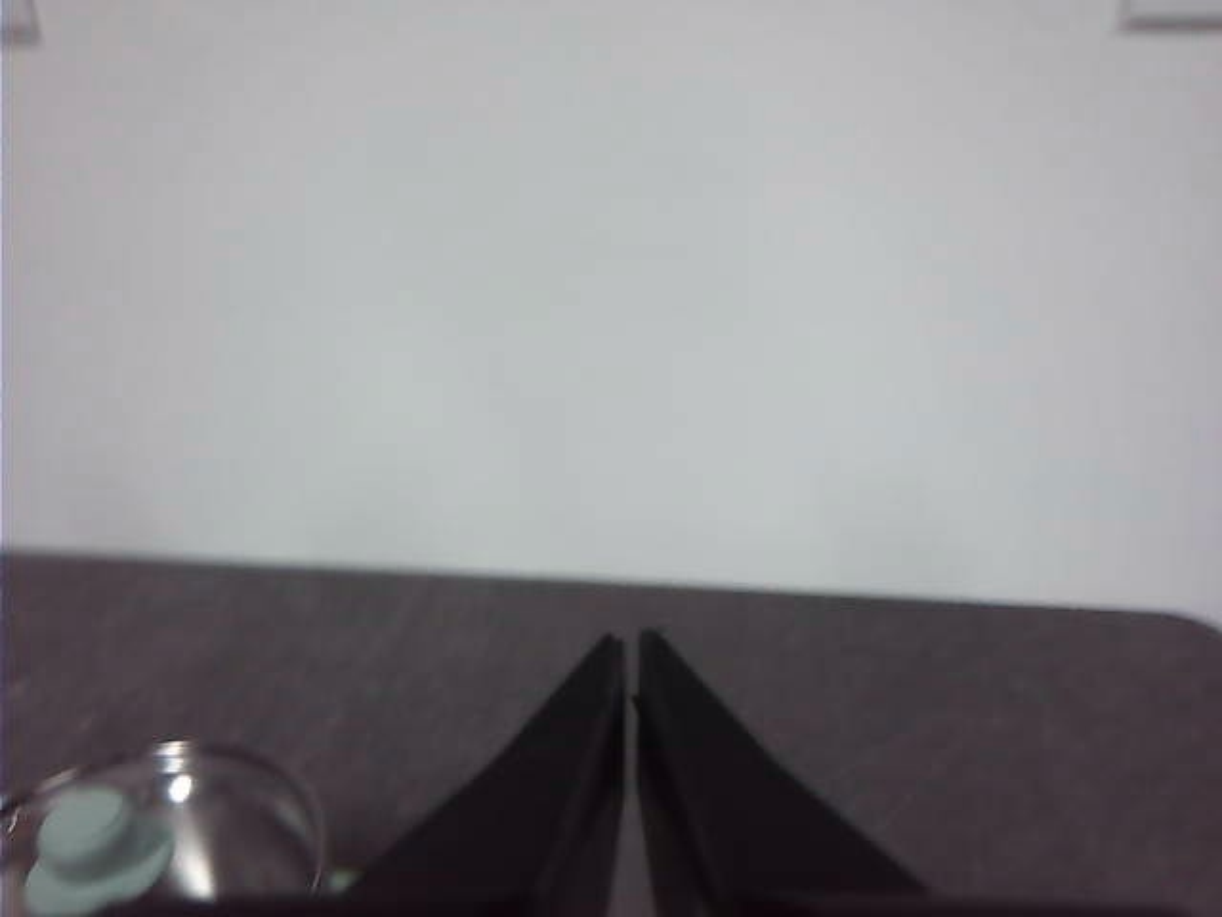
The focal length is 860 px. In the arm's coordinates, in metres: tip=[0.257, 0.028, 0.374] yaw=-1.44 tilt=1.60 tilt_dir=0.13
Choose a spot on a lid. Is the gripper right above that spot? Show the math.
Lid: pixel (144, 841)
Going straight down, the gripper lands: below the image
Error right in the image ≈ -0.187 m
Error up in the image ≈ 0.150 m
Image right, in the arm's axes = (cos(yaw), sin(yaw)) = (cos(-1.44), sin(-1.44)) = (0.130, -0.991)
Image up, in the arm's axes = (-sin(yaw), cos(yaw)) = (0.991, 0.130)
Move = error right · image right + error up · image up = -0.187 · (0.130, -0.991) + 0.150 · (0.991, 0.130) = (0.124, 0.205) m
New position = tip + move = (0.257, 0.028) + (0.124, 0.205) = (0.381, 0.233) m
Length of the move = √(0.124² + 0.205²) = 0.240 m
Lined up (within 0.02 m)? 0.240 ≥ 0.02, so no
